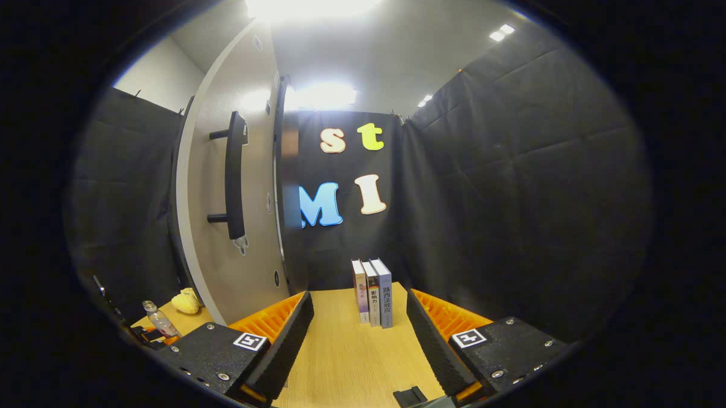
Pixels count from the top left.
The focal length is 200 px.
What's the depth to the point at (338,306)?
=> 71.4 cm or so.
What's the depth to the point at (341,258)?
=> 109.6 cm or so.
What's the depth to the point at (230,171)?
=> 14.4 cm or so.
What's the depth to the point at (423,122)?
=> 109.5 cm or so.
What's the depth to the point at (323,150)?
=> 120.5 cm or so.
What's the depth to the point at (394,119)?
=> 140.0 cm or so.
